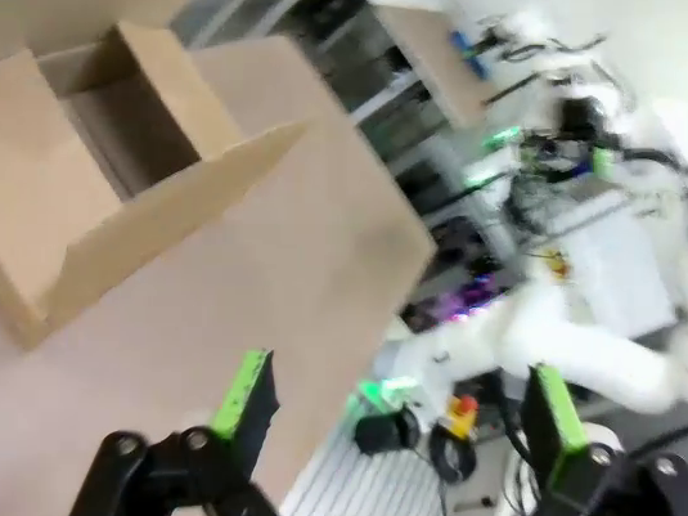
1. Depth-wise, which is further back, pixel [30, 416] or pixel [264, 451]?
Pixel [264, 451].
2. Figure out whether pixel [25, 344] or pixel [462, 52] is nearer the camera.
Pixel [25, 344].
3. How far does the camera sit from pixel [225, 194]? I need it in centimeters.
About 54.2 centimeters.
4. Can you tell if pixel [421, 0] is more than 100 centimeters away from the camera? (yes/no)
Yes.
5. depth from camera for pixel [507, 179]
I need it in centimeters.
About 174.5 centimeters.
